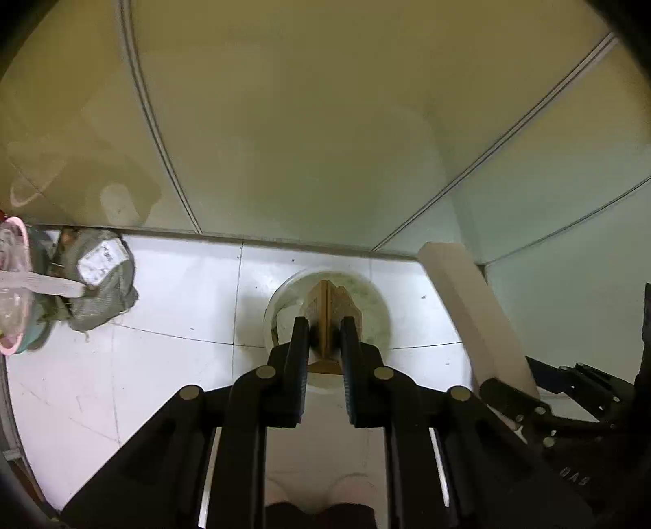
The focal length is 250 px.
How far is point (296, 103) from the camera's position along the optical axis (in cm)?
17.4

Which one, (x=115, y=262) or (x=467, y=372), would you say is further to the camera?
(x=467, y=372)

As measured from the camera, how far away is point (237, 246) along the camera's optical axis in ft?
1.62

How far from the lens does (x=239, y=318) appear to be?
45.5 cm

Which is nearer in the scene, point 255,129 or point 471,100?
point 471,100

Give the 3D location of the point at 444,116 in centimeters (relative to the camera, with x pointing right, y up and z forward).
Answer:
(10.4, 12.7, 17.4)

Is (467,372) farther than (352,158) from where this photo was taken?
Yes

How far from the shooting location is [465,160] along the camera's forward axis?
223mm

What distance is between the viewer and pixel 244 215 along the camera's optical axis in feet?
1.19

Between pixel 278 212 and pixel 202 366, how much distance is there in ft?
1.07

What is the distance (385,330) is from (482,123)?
306mm

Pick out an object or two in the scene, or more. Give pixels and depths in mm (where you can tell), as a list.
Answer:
- flat brown cardboard box (326,313): 127 mm
- white bucket (281,297)

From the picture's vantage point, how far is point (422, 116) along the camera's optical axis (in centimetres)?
17.8

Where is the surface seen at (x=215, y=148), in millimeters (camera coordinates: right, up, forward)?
(-115, 118, 222)

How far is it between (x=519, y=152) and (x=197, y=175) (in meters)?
0.37

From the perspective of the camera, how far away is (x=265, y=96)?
6.49 inches

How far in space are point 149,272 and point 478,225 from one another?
2.109ft

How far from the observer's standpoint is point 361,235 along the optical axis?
440mm
